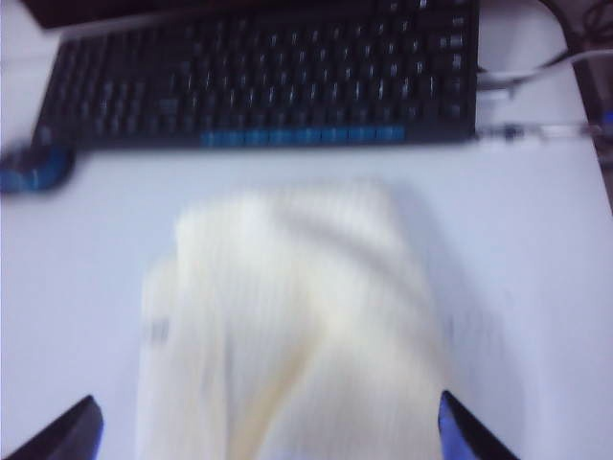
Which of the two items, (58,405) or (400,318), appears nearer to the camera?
(400,318)

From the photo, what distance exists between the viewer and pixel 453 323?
0.850ft

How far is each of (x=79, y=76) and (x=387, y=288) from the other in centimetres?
41.5

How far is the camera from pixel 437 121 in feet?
1.070

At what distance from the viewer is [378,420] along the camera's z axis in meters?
0.203

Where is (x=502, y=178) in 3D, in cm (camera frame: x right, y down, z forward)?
(13.3, -3.5, 30.6)

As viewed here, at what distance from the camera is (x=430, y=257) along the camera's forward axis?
0.288 m

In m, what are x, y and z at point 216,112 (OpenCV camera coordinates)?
(-0.086, -0.104, 0.393)

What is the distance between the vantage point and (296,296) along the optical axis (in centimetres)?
25.5

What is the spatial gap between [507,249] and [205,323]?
0.195 metres

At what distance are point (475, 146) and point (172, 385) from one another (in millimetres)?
266

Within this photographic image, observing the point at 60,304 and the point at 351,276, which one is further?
the point at 60,304

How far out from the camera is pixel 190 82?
413mm

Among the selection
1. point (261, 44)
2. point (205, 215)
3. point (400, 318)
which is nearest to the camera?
point (400, 318)

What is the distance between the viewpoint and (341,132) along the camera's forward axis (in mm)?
349

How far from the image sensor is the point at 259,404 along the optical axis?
229 mm

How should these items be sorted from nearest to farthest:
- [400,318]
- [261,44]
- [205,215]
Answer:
[400,318], [205,215], [261,44]

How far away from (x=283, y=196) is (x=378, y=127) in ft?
0.356

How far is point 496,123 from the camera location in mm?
334

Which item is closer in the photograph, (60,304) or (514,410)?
(514,410)

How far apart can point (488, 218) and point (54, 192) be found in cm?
39.5

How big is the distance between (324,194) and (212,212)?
0.076 m

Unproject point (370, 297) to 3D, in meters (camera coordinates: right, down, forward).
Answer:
(0.031, 0.037, 0.232)
